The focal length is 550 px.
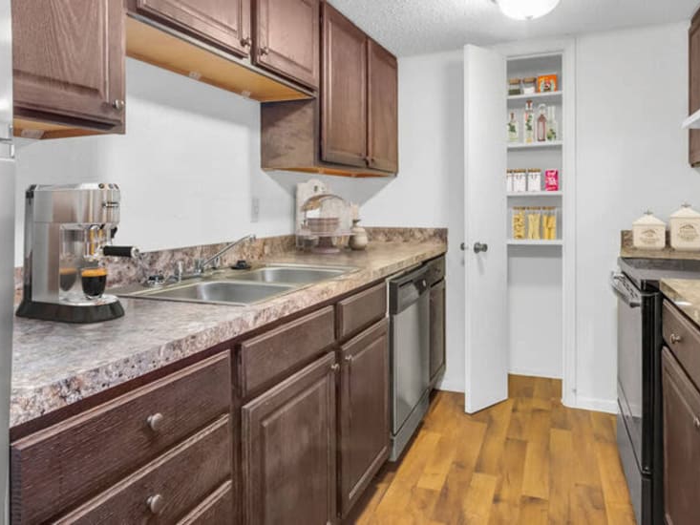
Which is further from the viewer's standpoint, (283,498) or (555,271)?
(555,271)

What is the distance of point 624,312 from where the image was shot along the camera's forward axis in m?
2.40

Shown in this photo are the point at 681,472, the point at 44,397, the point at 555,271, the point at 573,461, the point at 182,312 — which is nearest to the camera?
the point at 44,397

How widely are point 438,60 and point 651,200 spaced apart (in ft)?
5.16

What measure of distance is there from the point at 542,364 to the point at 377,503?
2048mm

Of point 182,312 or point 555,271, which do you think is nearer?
point 182,312

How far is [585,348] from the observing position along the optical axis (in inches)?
132

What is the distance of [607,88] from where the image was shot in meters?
3.22

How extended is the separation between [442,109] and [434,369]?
1693 millimetres

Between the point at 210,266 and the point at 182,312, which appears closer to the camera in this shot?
the point at 182,312

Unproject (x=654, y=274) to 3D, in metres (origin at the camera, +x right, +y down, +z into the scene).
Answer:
(1.13, 0.04, 2.04)

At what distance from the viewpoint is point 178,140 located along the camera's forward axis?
2108mm

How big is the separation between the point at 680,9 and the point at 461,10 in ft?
3.77

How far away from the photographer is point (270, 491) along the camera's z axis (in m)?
1.42

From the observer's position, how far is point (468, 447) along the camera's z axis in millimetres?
2733

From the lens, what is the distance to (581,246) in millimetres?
3318

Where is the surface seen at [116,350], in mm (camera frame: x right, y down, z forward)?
(-415, 157, 970)

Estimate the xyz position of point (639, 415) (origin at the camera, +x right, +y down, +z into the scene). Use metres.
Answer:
(1.06, 0.56, 2.02)

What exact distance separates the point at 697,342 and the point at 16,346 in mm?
1548

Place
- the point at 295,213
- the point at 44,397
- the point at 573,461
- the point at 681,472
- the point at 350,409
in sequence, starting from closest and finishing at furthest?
the point at 44,397, the point at 681,472, the point at 350,409, the point at 573,461, the point at 295,213

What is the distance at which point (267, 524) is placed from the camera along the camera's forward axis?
1415mm

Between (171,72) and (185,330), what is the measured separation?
1.31 meters

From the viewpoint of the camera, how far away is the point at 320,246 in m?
3.05
